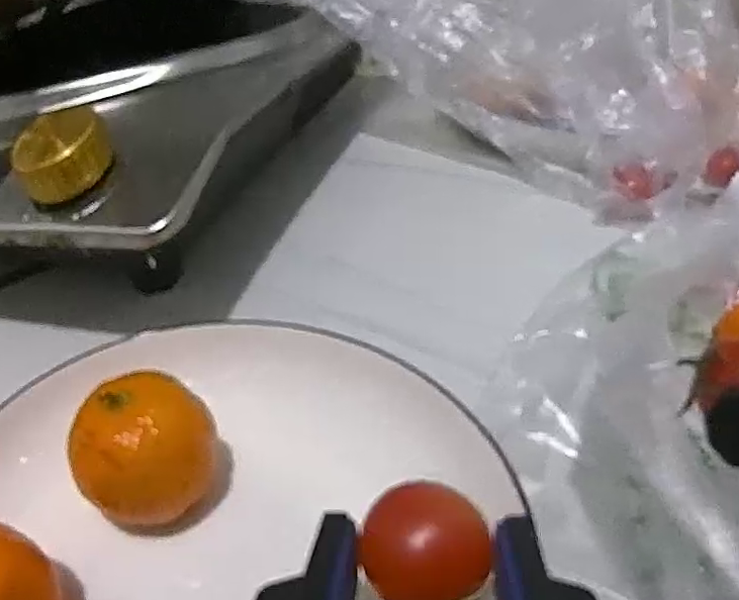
Of the spot at 235,590 and the spot at 504,11, is the latter farther from the camera?
Options: No | Yes
Answer: Yes
What is the distance between the camera and the spot at 168,523?
Options: 43cm | 17cm | 27cm | 68cm
Answer: 17cm
How much extra depth does the spot at 288,41 have over the spot at 38,183?
Options: 8cm | 14cm
Answer: 14cm
How far is the spot at 298,404 from where the picture was taken?
Options: 20cm | 38cm
Answer: 20cm
Is the camera more than 24cm away from the spot at 477,540?
Options: No | Yes
Answer: No
